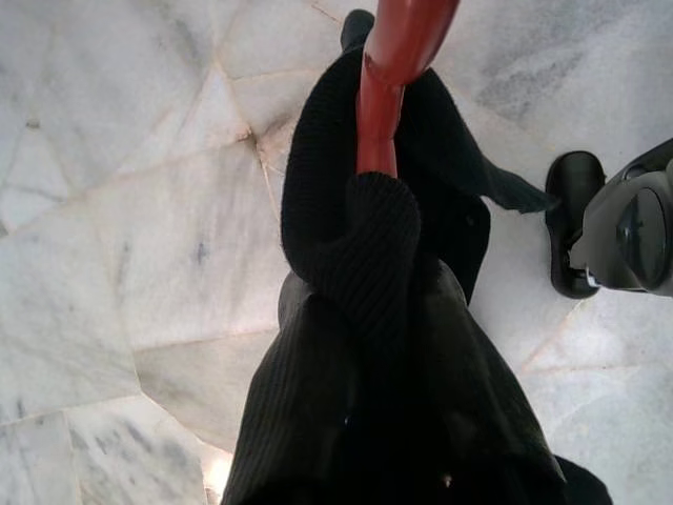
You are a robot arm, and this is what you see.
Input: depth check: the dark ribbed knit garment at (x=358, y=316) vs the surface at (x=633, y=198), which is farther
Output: The surface at (x=633, y=198).
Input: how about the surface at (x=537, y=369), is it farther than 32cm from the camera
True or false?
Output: True.
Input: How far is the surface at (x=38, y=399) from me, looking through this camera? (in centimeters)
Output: Roughly 90.0cm.
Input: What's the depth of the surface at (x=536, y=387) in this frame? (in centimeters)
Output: Roughly 63.9cm.
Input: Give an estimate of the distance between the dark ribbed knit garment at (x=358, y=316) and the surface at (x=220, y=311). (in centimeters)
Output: Roughly 71.6cm.
